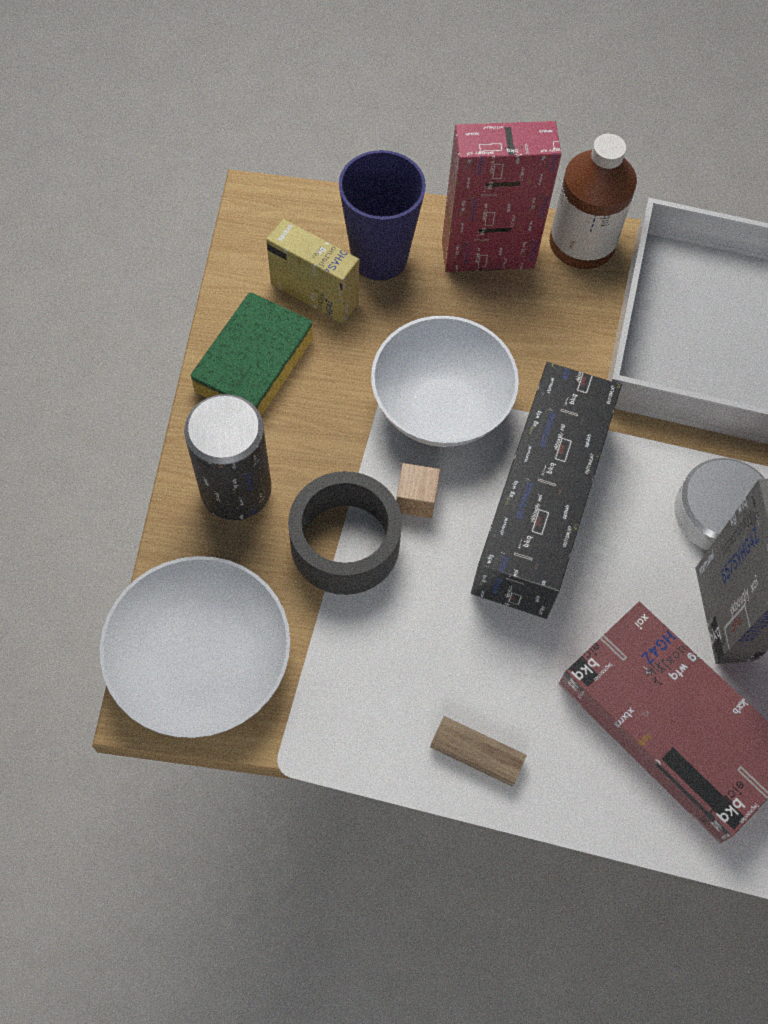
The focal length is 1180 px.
The can at (x=229, y=456) is how far from the camera?

Approximately 970mm

Work out how far the can at (x=229, y=456) is from the surface at (x=263, y=819).

Approximately 882mm

What depth would a depth sensor at the camera report for the box at (x=546, y=491)?

Approximately 1020mm

Along the optical axis, what's the offset from the bottle at (x=593, y=204) to the surface at (x=457, y=100)?

Approximately 1161mm

How far is the surface at (x=263, y=819) from where the picture was taken?

Approximately 1702mm

